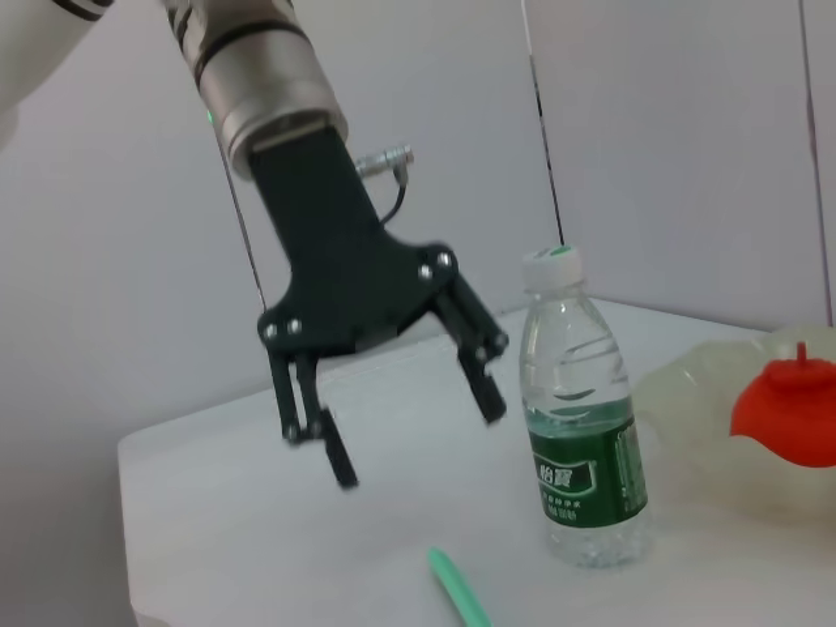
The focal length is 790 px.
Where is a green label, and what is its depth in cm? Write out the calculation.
Position in the image: (591, 476)
Endpoints: (539, 483), (641, 468)
Apparent size = √((641 − 539)² + (483 − 468)²) = 103 px
Physical size ≈ 5.6 cm
Depth = focal length × physical size / apparent size = 790 × 5.6 / 103 = 43.0 cm
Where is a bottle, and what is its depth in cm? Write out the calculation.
Position in the image: (572, 375)
Endpoints: (552, 248), (605, 566)
Apparent size = √((605 − 552)² + (566 − 248)²) = 322 px
Physical size ≈ 17.8 cm
Depth = focal length × physical size / apparent size = 790 × 17.8 / 322 = 43.7 cm
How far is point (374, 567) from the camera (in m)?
0.50
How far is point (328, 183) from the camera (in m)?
0.38
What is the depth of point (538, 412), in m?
0.43
